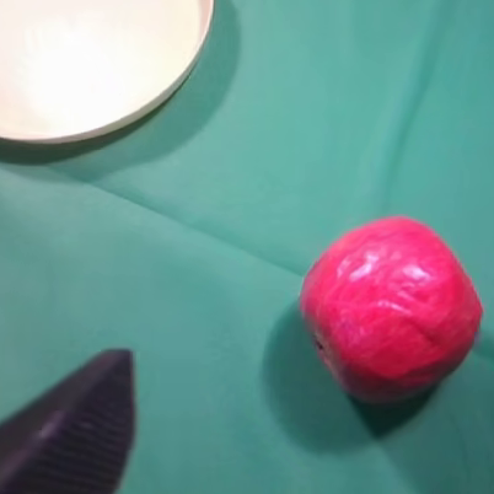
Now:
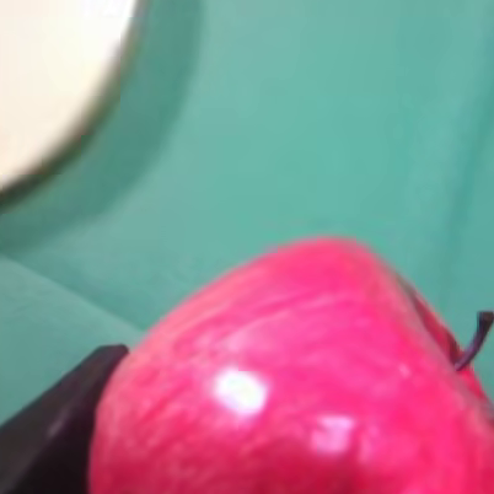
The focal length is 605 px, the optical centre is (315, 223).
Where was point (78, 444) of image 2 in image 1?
on the gripper
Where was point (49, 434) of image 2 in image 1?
on the gripper
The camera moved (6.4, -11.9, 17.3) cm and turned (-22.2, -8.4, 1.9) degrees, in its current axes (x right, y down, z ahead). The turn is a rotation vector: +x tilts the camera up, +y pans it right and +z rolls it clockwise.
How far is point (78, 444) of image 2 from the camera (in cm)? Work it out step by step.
In image 1: it moves with the camera, so can't triangulate
Depth by eye: about 9.4 cm
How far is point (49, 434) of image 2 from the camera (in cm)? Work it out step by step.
In image 1: it moves with the camera, so can't triangulate
Depth by eye: about 8.7 cm
